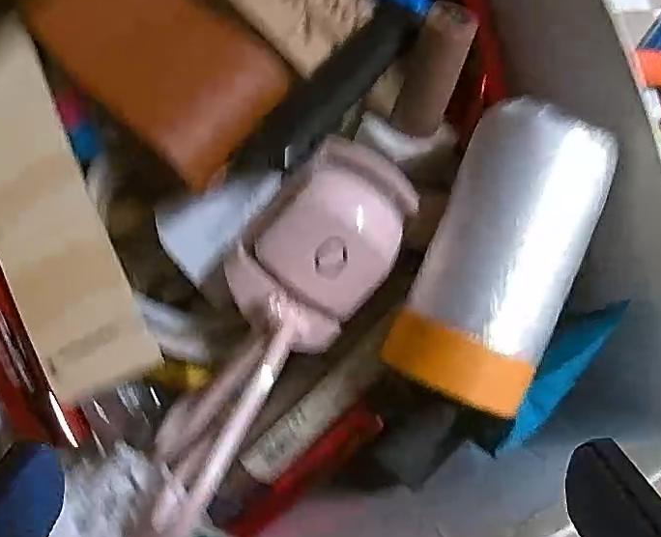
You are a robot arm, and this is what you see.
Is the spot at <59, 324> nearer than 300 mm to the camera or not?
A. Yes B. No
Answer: A
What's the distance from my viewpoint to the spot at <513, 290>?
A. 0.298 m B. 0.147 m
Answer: B
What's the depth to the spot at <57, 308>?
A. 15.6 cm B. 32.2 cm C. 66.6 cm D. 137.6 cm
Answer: A
